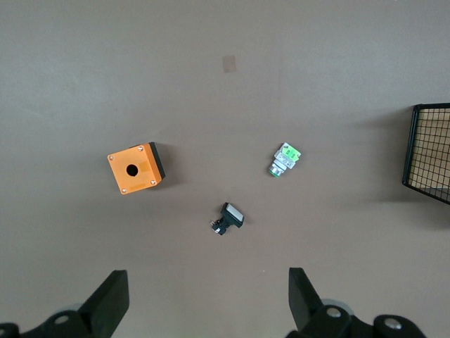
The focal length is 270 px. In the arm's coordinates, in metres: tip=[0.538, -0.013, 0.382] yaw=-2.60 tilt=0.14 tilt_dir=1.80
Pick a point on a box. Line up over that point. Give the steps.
Box: at (136, 168)
Going straight down, the gripper lands at: (230, 159)
Offset right in the image: about -0.170 m
Offset up in the image: about -0.005 m
Image right, in the arm's axes = (cos(yaw), sin(yaw)) = (cos(-2.60), sin(-2.60)) = (-0.857, -0.516)
Image up, in the arm's axes = (-sin(yaw), cos(yaw)) = (0.516, -0.857)
Move = offset right * image right + offset up * image up = -0.170 * (-0.857, -0.516) + (-0.005) * (0.516, -0.857) = (0.143, 0.092) m
New position = tip + move = (0.538, -0.013) + (0.143, 0.092) = (0.681, 0.079) m
Distance to move = sqrt(0.143^2 + 0.092^2) = 0.170 m
Lined up before moving (within 0.02 m)? 0.170 >= 0.02, so no
